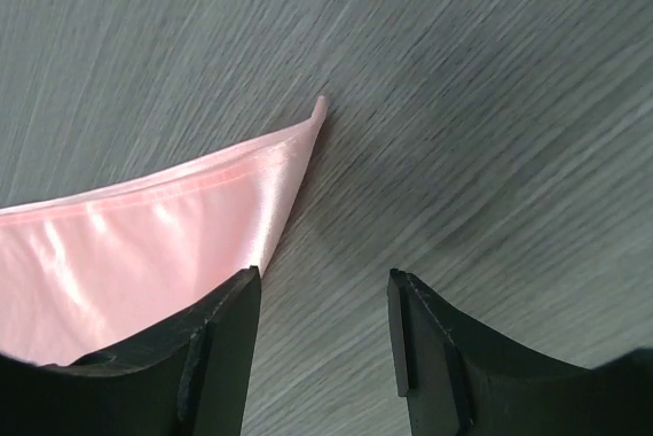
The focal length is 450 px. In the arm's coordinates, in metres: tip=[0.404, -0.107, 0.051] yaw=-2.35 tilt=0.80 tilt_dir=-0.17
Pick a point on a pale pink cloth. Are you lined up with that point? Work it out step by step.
Pale pink cloth: at (70, 274)
Spot straight below the gripper: (368, 257)
Gap right in the picture ≈ -0.212 m
Gap up in the picture ≈ -0.046 m
Picture right, in the arm's axes = (cos(yaw), sin(yaw)) = (cos(-2.35), sin(-2.35)) = (-0.703, -0.711)
Picture up, in the arm's axes = (-sin(yaw), cos(yaw)) = (0.711, -0.703)
Move = gap right × picture right + gap up × picture up = -0.212 × (-0.703, -0.711) + (-0.046) × (0.711, -0.703) = (0.116, 0.183) m
Target = tip + move = (0.404, -0.107) + (0.116, 0.183) = (0.520, 0.076) m
Distance to move = √(0.116² + 0.183²) = 0.217 m
Lined up (within 0.02 m)? 0.217 ≥ 0.02, so no
